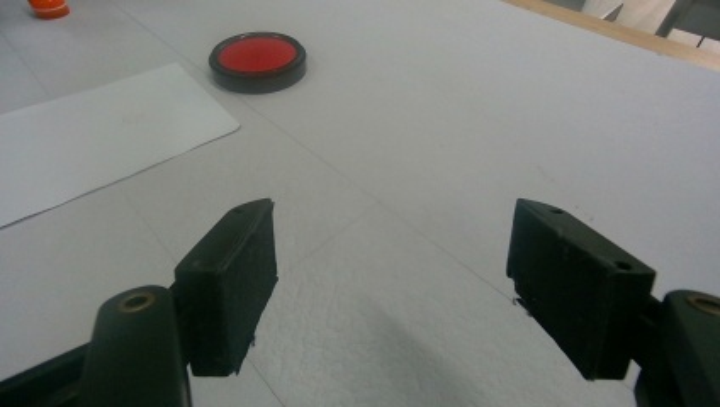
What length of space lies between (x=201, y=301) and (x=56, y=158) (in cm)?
20.2

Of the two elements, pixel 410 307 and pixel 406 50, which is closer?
pixel 410 307

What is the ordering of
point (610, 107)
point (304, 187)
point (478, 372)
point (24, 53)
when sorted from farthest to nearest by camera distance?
point (24, 53), point (610, 107), point (304, 187), point (478, 372)

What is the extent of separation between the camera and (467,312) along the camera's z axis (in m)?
0.149

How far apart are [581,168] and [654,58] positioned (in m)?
0.177

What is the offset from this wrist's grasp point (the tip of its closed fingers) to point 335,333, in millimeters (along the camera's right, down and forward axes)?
(-18, 44, 30)

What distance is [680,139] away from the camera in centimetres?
23.0

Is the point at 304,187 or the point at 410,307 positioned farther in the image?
the point at 304,187

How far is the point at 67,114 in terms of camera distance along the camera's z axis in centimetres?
23.2

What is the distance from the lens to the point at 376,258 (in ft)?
0.543

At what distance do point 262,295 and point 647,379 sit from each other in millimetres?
77

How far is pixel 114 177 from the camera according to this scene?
7.72 inches

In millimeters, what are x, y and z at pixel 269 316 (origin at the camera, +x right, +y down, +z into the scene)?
(-36, 45, 147)

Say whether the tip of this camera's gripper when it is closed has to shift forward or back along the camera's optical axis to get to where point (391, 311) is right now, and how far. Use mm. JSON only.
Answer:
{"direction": "forward", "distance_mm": 37}

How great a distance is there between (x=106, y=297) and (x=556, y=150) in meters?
0.243

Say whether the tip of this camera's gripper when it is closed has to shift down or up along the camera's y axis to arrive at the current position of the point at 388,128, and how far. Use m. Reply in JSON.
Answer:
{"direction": "up", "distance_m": 0.053}

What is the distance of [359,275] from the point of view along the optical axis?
0.160m

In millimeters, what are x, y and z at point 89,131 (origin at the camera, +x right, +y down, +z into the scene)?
(-163, -43, 221)

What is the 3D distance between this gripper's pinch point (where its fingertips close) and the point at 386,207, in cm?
7.4

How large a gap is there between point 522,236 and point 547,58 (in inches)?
10.38

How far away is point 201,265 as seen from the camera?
0.218 feet

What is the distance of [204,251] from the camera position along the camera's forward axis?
0.071 m

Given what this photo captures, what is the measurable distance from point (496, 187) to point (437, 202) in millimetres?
36

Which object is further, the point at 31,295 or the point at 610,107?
the point at 610,107

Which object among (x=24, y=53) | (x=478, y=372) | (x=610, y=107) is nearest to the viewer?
(x=478, y=372)

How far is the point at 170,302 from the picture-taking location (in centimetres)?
6.4

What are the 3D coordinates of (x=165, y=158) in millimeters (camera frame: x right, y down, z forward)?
(-109, -25, 207)
